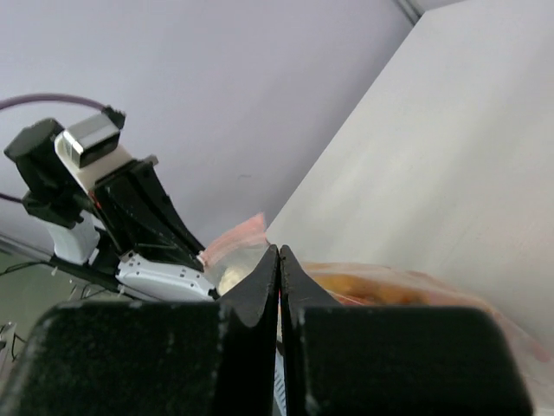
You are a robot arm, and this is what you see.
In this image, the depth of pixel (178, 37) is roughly 74.7 centimeters.
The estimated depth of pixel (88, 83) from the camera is 72.1 centimeters.
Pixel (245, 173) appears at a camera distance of 90.4 centimeters.
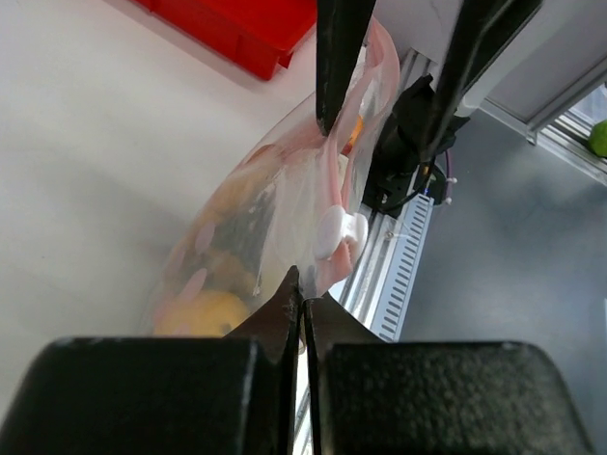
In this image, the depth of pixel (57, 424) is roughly 3.0 centimeters.
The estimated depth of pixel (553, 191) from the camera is 70.2 centimeters.
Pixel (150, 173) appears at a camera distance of 45.8 centimeters.
